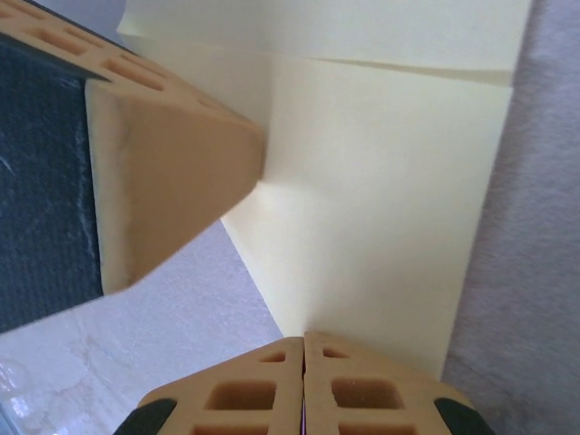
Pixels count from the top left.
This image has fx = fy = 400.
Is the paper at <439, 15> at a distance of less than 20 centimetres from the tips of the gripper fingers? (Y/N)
Y

